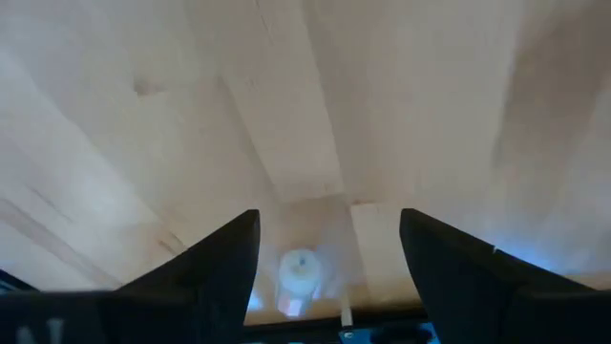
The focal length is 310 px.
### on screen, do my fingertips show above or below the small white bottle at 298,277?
above

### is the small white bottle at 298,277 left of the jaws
yes

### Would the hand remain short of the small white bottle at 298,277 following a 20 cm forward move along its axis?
no

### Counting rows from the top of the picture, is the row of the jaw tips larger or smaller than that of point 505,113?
larger

